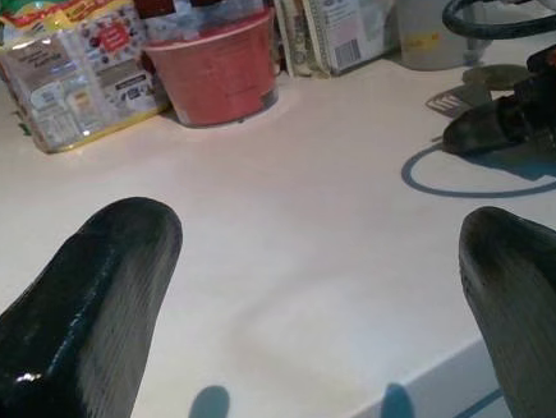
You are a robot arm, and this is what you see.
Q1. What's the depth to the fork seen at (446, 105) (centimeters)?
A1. approx. 40.8 centimeters

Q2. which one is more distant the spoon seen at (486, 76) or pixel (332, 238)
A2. the spoon seen at (486, 76)

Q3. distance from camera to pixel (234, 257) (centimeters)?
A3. approx. 29.1 centimeters

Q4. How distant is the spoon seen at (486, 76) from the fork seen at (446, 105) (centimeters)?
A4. approx. 6.3 centimeters

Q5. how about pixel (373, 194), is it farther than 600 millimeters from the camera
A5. no

